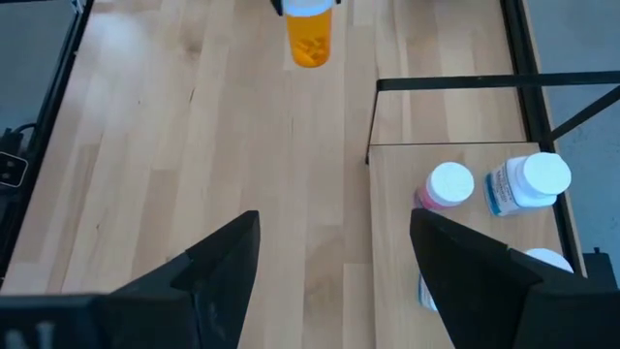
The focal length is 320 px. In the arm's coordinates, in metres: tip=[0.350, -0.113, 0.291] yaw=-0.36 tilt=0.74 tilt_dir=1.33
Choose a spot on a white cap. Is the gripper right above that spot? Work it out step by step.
White cap: at (450, 178)
Spot straight below the gripper: (343, 277)
Error right in the image ≈ 0.101 m
Error up in the image ≈ 0.079 m
Image right, in the arm's axes = (cos(yaw), sin(yaw)) = (cos(-0.36), sin(-0.36)) = (0.936, -0.352)
Image up, in the arm's axes = (-sin(yaw), cos(yaw)) = (0.352, 0.936)
Move = error right × image right + error up × image up = 0.101 × (0.936, -0.352) + 0.079 × (0.352, 0.936) = (0.122, 0.038) m
New position = tip + move = (0.350, -0.113) + (0.122, 0.038) = (0.472, -0.075) m
Distance to move = √(0.122² + 0.038²) = 0.128 m
Lined up (within 0.02 m)? 0.128 ≥ 0.02, so no
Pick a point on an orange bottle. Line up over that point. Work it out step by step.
Orange bottle: at (313, 37)
Spot straight below the gripper: (343, 277)
Error right in the image ≈ -0.019 m
Error up in the image ≈ 0.193 m
Image right, in the arm's axes = (cos(yaw), sin(yaw)) = (cos(-0.36), sin(-0.36)) = (0.936, -0.352)
Image up, in the arm's axes = (-sin(yaw), cos(yaw)) = (0.352, 0.936)
Move = error right × image right + error up × image up = -0.019 × (0.936, -0.352) + 0.193 × (0.352, 0.936) = (0.050, 0.187) m
New position = tip + move = (0.350, -0.113) + (0.050, 0.187) = (0.400, 0.074) m
Distance to move = √(0.050² + 0.187²) = 0.194 m
Lined up already (within 0.02 m)? 0.194 ≥ 0.02, so no
